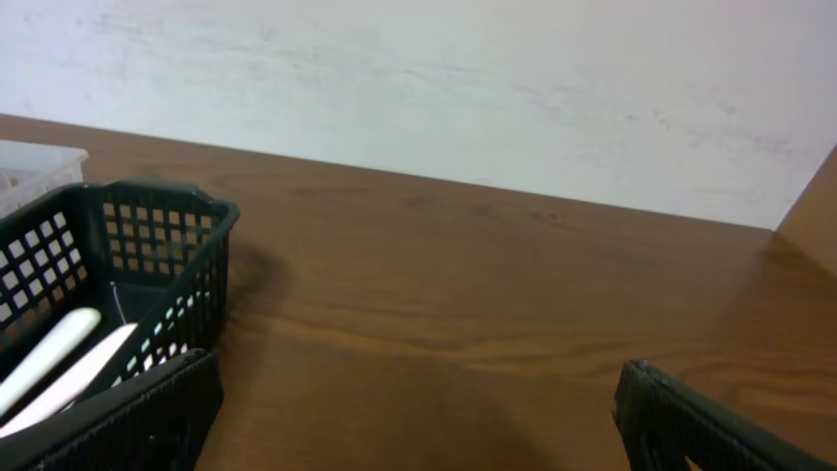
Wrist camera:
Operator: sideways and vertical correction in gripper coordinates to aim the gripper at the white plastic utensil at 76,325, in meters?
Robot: Left 0.238 m, down 0.109 m
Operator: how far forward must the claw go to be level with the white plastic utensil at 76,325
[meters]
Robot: 0.168 m
